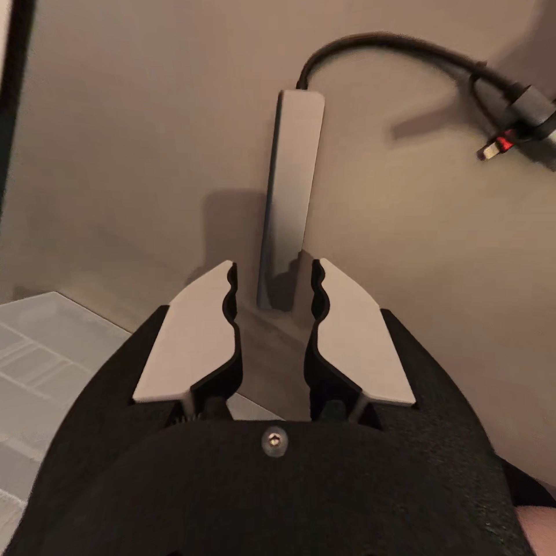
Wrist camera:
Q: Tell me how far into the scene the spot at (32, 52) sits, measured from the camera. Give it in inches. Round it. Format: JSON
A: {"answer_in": 6}
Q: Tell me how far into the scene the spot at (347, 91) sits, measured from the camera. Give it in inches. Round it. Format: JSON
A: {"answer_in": 5}
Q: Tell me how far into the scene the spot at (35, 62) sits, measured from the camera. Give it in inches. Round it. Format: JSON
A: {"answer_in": 6}
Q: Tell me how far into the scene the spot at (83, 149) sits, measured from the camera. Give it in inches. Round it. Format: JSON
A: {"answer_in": 7}
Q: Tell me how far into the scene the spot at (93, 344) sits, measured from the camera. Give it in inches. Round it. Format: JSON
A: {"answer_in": 7}
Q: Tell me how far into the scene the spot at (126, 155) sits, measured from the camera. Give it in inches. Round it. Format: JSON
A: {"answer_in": 6}
